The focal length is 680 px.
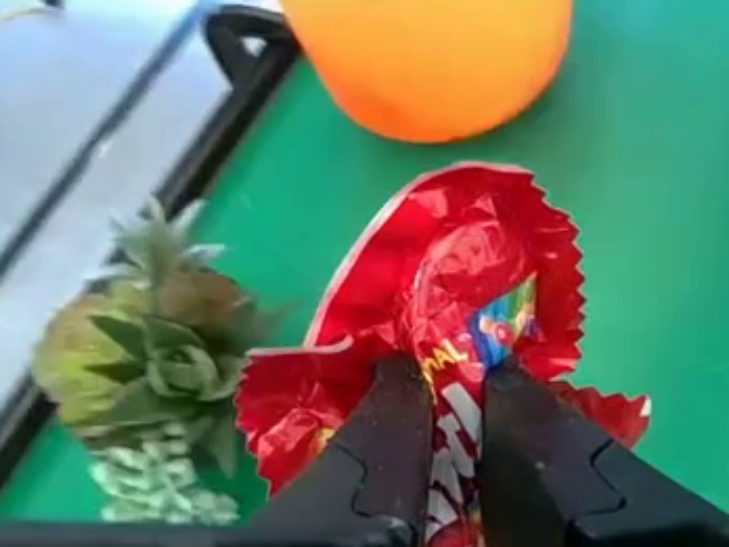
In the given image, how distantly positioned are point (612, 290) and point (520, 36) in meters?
0.135

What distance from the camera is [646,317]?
12.73 inches

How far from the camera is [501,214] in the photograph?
0.368 feet

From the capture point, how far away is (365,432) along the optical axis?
76 mm

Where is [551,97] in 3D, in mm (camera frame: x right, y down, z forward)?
(113, -106, 410)

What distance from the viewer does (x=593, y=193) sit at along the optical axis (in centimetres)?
36.7

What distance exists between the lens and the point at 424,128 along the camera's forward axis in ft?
1.282

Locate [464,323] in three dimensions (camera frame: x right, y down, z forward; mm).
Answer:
(15, 8, 103)

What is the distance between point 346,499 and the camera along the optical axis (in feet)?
0.203

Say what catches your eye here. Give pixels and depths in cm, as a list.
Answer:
- bright red candy packet [459,288]: 10.5 cm

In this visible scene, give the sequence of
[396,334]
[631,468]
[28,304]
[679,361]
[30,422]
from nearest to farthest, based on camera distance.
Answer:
[631,468] → [396,334] → [679,361] → [30,422] → [28,304]

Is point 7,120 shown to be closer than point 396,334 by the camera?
No

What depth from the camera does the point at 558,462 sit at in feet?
0.224

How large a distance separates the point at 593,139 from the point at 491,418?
33.9 cm

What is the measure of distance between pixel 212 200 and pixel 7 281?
149.5cm

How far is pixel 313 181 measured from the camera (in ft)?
1.406

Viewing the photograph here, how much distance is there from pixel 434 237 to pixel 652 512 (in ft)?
0.187

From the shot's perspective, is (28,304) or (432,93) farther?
(28,304)
